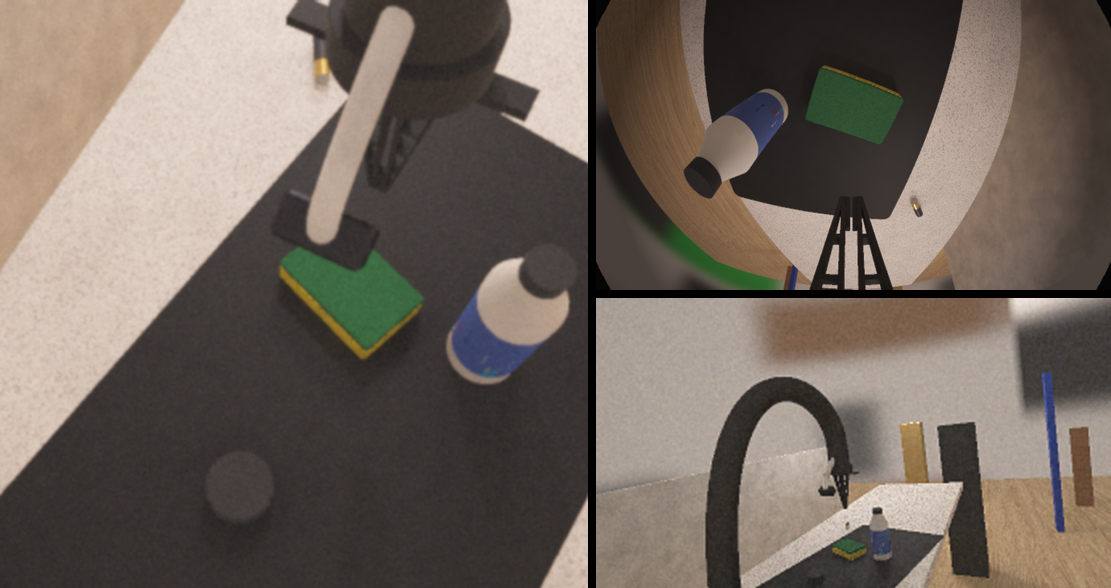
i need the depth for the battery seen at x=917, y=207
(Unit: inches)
11.5 inches
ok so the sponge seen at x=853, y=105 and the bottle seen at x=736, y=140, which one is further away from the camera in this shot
the sponge
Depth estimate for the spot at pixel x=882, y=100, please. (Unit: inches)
7.1 inches
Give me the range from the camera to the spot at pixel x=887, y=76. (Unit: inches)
7.4 inches
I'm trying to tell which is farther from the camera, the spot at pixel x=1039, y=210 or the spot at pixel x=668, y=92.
the spot at pixel x=668, y=92
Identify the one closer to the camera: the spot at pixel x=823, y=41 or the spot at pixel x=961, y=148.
the spot at pixel x=823, y=41
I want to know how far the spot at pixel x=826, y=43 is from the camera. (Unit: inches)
6.6 inches
